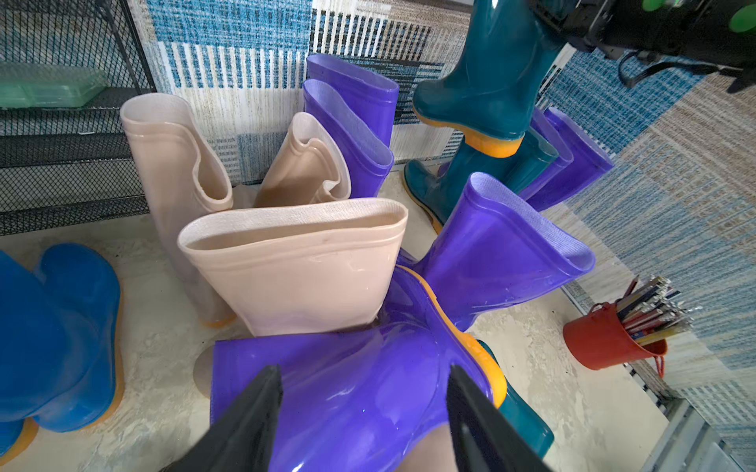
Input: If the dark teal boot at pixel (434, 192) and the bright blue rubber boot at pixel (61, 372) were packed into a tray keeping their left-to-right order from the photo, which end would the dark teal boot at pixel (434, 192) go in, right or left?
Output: right
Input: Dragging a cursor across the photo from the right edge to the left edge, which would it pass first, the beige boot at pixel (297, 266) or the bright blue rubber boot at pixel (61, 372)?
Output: the beige boot
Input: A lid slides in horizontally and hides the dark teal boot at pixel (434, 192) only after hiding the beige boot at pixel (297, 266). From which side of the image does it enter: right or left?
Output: left
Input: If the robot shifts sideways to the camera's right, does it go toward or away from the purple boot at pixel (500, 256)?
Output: toward
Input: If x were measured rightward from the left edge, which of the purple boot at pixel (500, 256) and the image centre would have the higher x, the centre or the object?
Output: the object
